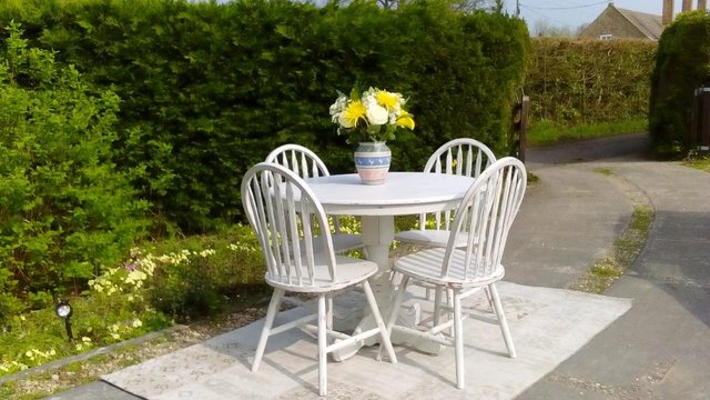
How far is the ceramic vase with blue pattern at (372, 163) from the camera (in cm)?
339.6
